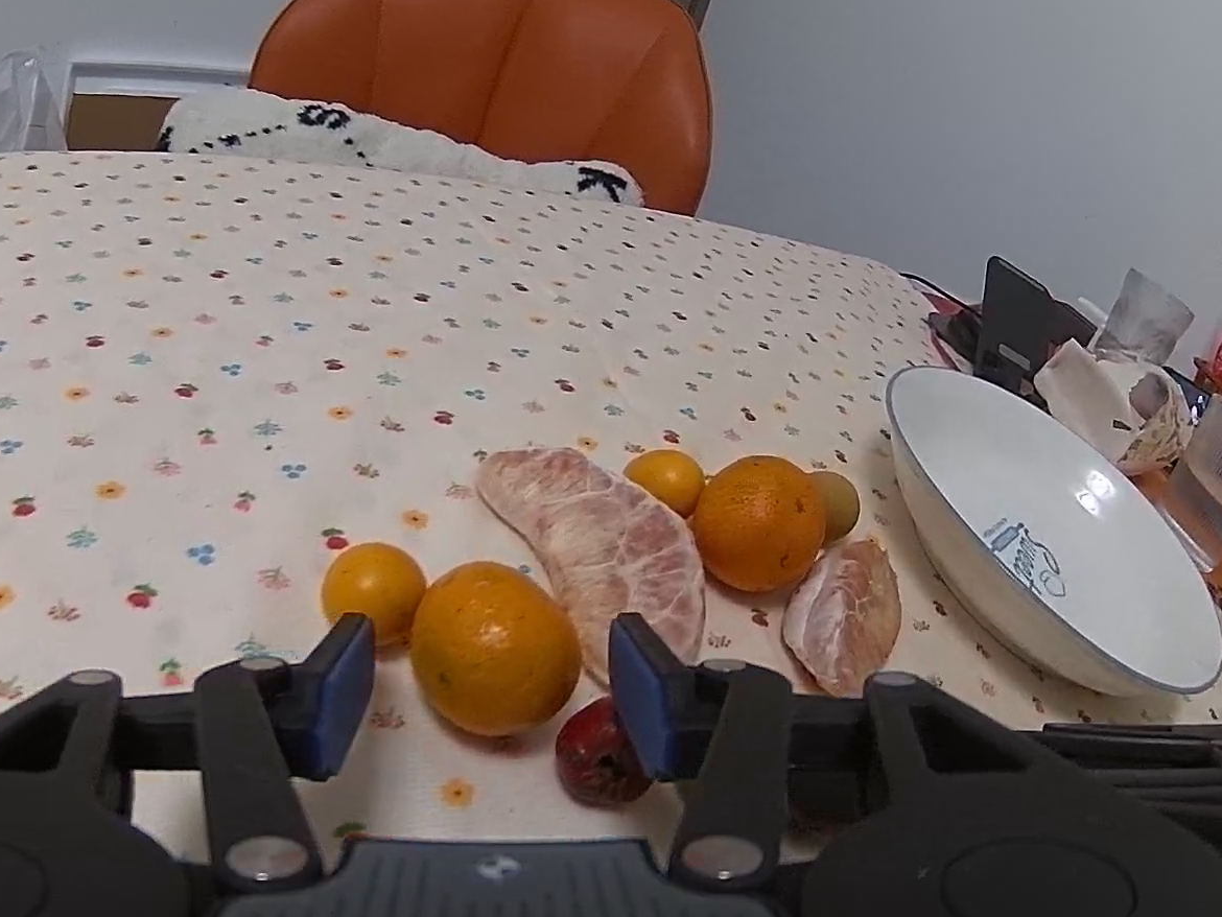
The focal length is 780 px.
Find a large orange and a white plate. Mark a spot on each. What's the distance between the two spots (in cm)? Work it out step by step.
Large orange: pixel (755, 523), depth ≈ 21.6 cm
White plate: pixel (1028, 523), depth ≈ 31.3 cm
Difference in the image plane ≈ 18.3 cm
Depth difference = 31.3 − 21.6 = 9.7 cm
Total distance = √(difference in the image plane² + depth difference²) = √(18.3² + 9.7²) = 20.7 cm
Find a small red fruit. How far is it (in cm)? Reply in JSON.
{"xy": [598, 769], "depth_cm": 15.7}
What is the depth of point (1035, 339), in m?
0.464
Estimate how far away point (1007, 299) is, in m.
0.471
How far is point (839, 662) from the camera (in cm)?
19.8
